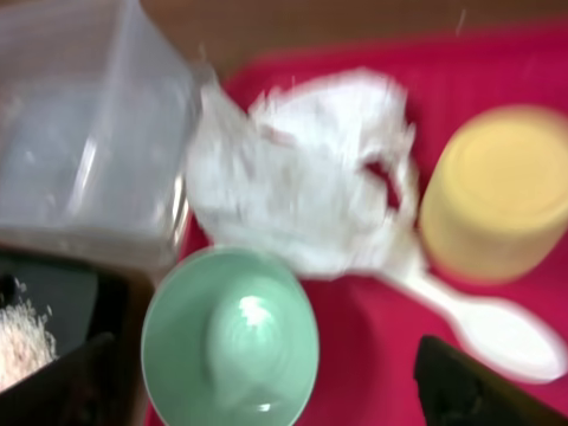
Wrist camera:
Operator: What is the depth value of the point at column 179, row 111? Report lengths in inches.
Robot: ~12.9 in
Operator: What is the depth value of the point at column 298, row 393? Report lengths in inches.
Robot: ~9.2 in
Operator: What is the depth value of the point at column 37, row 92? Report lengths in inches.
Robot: ~16.6 in
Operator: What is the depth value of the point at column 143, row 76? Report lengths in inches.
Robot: ~10.8 in
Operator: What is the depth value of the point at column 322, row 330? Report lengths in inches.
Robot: ~10.1 in
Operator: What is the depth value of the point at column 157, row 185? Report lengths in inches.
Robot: ~12.0 in
